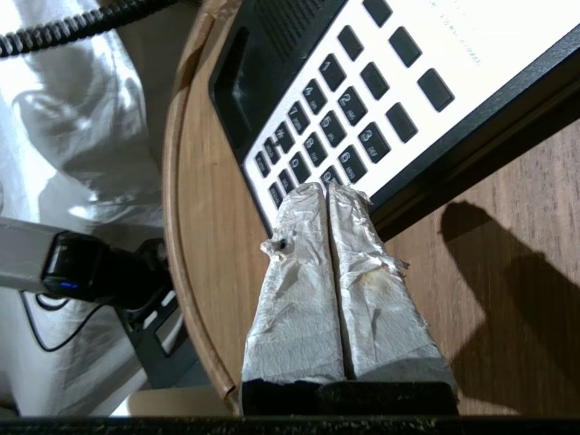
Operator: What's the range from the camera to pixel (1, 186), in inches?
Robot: Approx. 44.0 inches
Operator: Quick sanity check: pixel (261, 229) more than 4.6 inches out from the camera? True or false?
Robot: True
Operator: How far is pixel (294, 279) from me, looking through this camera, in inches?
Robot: Approx. 3.3 inches
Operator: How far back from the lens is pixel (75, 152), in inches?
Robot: Approx. 20.8 inches
